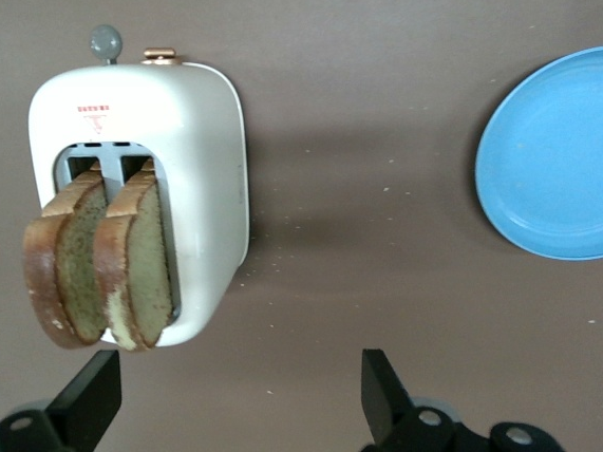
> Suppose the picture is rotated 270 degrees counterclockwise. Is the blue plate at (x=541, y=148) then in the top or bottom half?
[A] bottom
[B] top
A
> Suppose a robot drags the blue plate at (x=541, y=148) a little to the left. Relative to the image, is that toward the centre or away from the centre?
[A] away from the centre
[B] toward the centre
B
